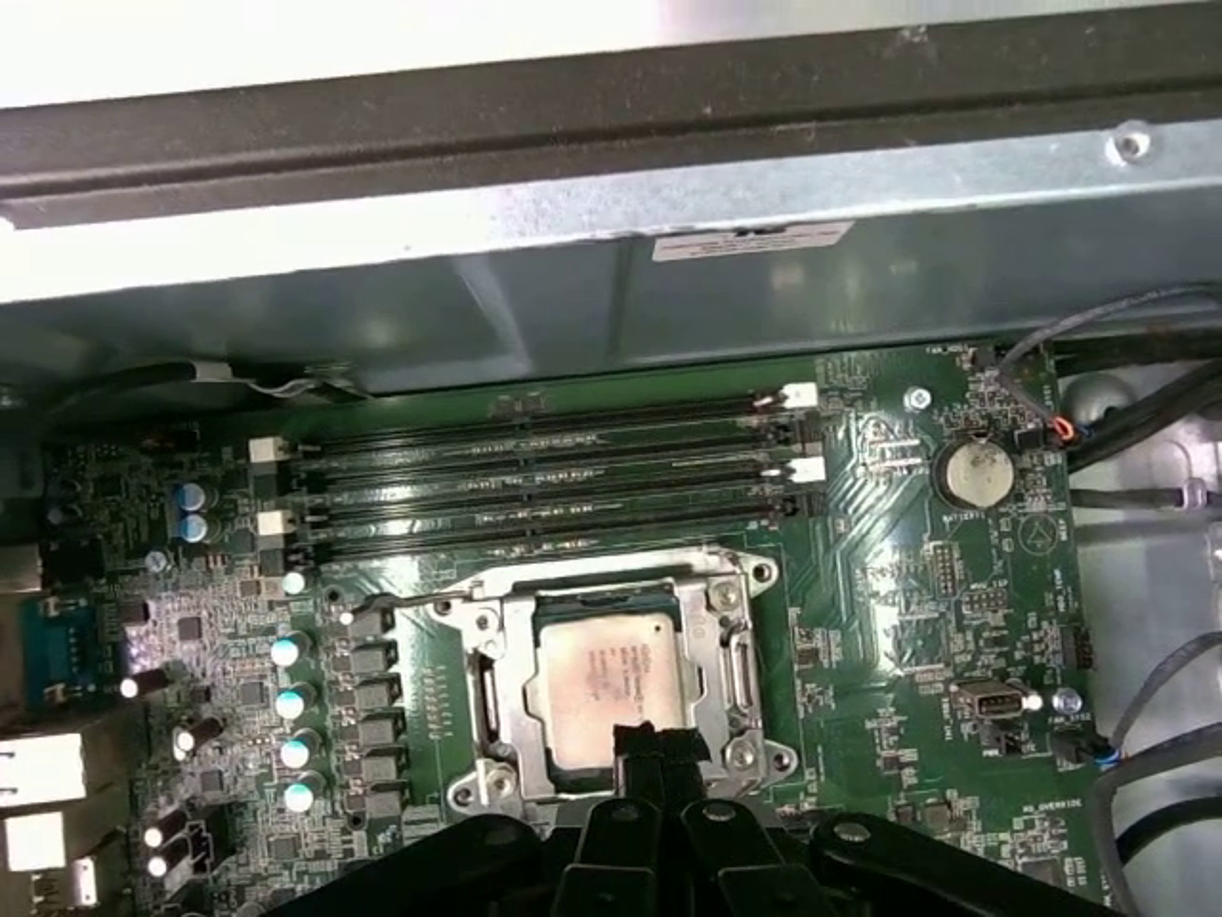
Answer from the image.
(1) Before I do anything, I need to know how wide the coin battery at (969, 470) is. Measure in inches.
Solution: 0.9
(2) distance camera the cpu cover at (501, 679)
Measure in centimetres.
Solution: 21.5
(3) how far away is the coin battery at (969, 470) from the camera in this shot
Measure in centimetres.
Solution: 22.0
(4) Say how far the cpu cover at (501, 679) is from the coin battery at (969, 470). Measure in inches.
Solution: 5.8
